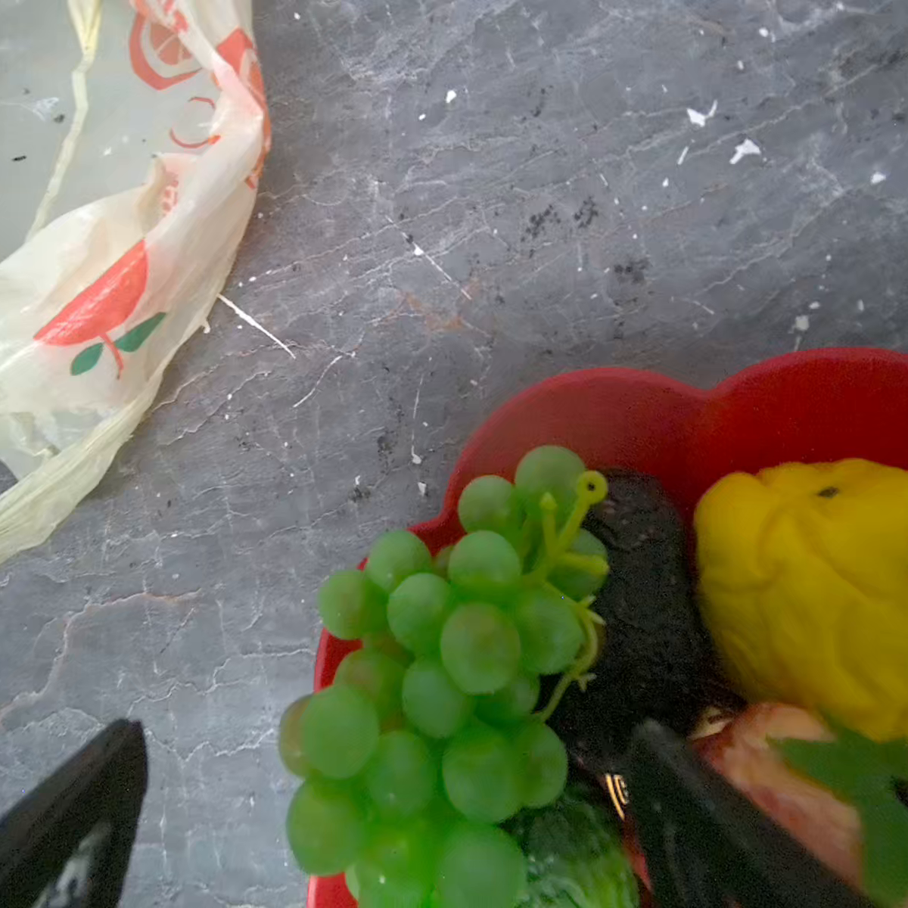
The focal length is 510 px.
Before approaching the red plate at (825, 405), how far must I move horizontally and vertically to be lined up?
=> right by 13.0 cm, up by 3.3 cm
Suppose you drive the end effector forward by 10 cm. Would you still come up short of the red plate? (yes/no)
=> no
